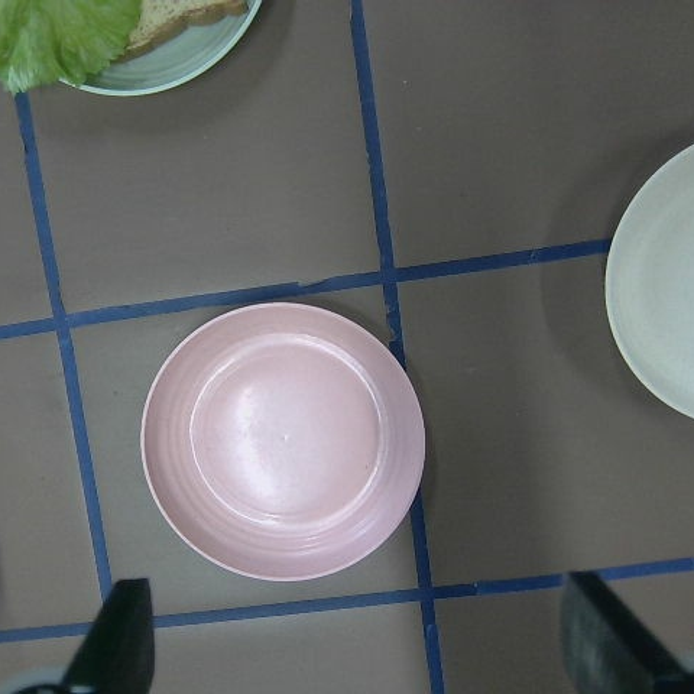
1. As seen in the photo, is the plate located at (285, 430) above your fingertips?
Yes.
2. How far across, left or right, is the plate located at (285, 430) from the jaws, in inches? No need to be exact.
The left/right gap between the gripper fingers and the plate located at (285, 430) measures 1in left.
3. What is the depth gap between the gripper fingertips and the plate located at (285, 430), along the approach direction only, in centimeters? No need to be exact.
The fingertips would draw level with the plate located at (285, 430) after a forward move of 33cm.
